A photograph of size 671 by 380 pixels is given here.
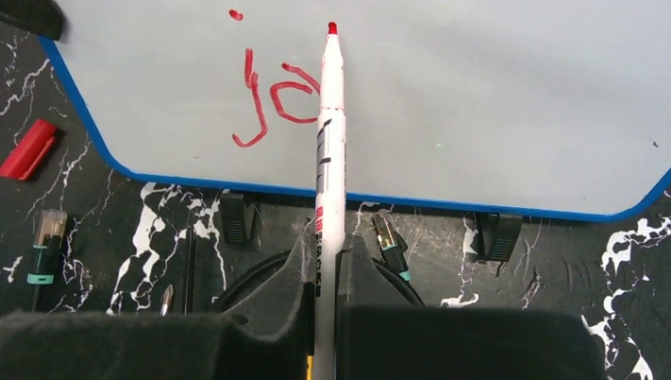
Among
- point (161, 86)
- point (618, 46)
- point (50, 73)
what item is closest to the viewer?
point (618, 46)

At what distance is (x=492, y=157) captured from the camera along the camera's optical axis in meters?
0.20

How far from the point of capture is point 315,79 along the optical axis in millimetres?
177

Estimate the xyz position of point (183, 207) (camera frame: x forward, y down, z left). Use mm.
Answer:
(260, 11, 95)

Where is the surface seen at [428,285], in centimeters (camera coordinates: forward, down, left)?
(24.2, 5.7, -5.6)

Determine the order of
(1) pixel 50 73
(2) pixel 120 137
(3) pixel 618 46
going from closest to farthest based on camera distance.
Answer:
(3) pixel 618 46 → (2) pixel 120 137 → (1) pixel 50 73

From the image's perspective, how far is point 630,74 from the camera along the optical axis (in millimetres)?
159

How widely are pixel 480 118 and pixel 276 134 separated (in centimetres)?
9.6

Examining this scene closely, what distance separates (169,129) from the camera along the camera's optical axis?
0.20 m

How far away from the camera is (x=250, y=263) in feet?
0.82

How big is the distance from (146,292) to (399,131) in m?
0.18

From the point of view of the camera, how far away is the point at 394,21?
0.499ft

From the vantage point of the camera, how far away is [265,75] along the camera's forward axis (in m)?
0.18

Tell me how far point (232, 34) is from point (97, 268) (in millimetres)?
177

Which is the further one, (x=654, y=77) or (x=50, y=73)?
(x=50, y=73)

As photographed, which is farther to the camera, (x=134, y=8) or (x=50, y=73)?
(x=50, y=73)

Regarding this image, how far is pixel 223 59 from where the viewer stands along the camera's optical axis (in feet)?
0.57

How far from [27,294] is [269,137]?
7.31 inches

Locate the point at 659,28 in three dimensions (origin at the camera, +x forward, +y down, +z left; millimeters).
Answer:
(144, -59, -119)

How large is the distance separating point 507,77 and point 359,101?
6.3 centimetres

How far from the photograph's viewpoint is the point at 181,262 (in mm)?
253

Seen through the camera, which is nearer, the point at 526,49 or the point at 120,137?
the point at 526,49

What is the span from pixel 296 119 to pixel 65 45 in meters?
0.10
